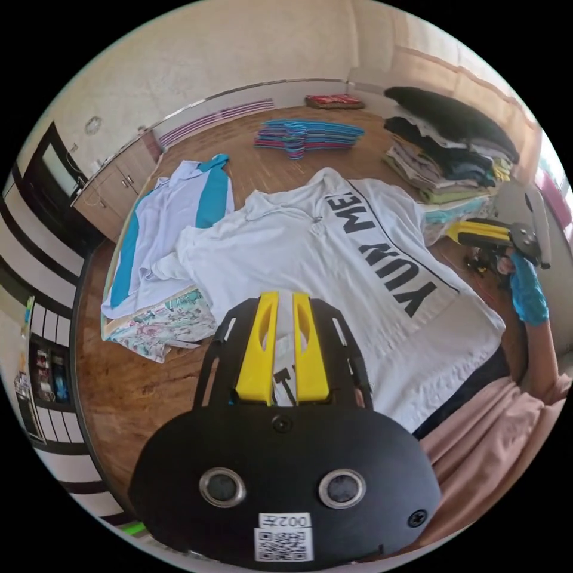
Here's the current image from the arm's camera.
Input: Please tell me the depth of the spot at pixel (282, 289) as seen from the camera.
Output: 30.1 centimetres from the camera.
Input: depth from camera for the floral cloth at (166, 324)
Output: Roughly 40.3 centimetres.
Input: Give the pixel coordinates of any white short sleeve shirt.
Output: (334, 263)
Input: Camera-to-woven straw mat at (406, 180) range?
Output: This photo doesn't show any woven straw mat.
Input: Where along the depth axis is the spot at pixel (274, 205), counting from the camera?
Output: The depth is 38.5 centimetres.
